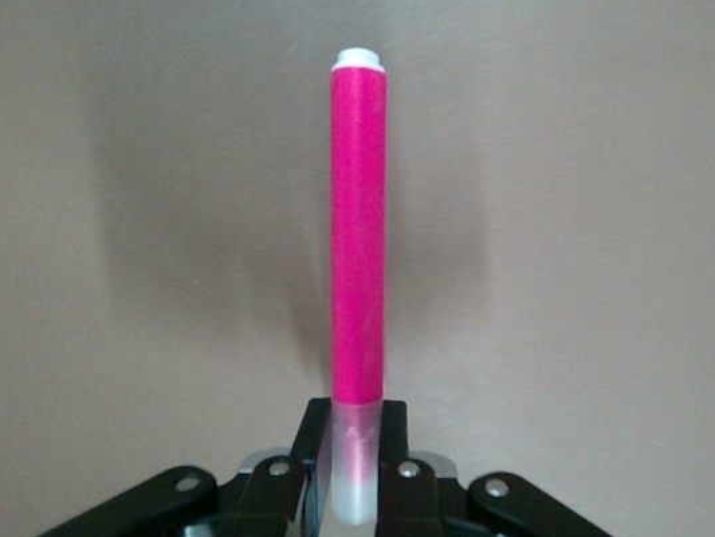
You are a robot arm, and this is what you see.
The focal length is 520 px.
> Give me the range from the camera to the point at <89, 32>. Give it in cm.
~17.7 cm
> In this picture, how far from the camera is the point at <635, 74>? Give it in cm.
~17.2 cm
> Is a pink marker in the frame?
yes
